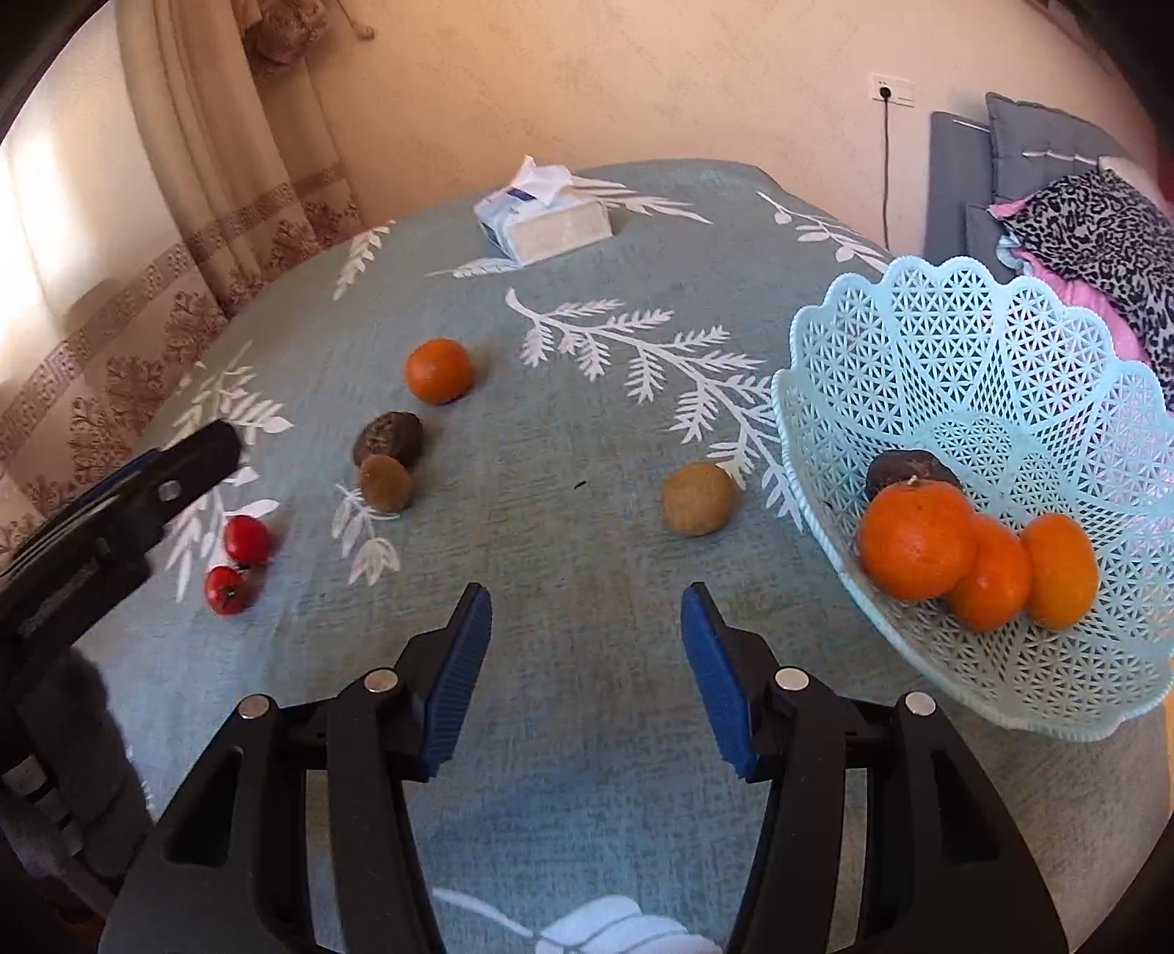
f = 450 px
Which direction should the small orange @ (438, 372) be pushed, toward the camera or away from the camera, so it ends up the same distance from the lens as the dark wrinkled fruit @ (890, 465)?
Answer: toward the camera
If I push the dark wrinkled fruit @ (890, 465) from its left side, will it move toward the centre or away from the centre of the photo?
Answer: away from the centre
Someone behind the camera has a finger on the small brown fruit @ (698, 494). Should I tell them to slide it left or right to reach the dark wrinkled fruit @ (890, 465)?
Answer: right
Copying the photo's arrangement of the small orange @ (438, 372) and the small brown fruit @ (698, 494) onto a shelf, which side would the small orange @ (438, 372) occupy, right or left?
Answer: left
